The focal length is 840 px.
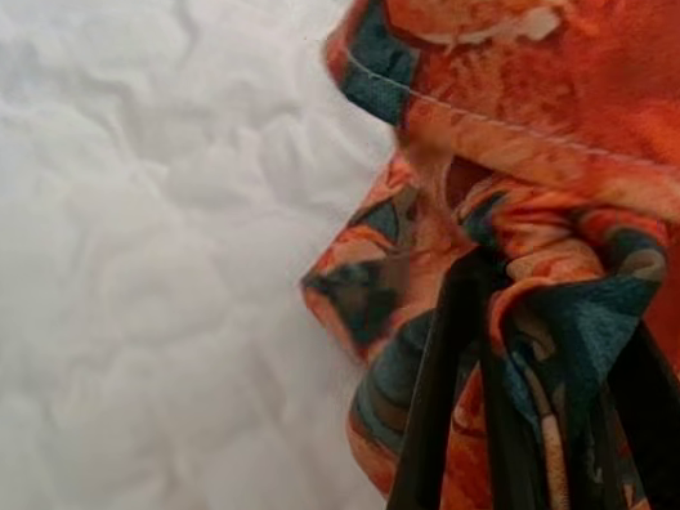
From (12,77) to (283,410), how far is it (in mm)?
268

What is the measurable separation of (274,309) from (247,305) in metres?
0.014

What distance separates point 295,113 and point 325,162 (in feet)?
0.145

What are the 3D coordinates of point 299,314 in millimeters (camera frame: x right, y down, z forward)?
(-20, 33, 458)

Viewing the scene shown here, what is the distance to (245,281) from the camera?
1.531ft

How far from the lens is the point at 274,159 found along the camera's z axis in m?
0.538

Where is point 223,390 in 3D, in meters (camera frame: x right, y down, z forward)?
(-0.057, 0.069, 0.430)

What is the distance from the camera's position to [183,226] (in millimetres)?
484

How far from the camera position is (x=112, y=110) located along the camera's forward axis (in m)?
0.522

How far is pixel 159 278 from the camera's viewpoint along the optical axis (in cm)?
46.2

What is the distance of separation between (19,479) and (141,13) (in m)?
0.330

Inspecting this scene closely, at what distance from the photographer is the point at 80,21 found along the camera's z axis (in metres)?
0.576

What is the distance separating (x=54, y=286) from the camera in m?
0.453

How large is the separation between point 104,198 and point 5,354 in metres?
0.104

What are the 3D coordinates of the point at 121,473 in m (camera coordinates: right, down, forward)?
(-0.100, 0.103, 0.401)

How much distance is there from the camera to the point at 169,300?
45.6 centimetres

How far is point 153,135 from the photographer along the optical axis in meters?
0.515
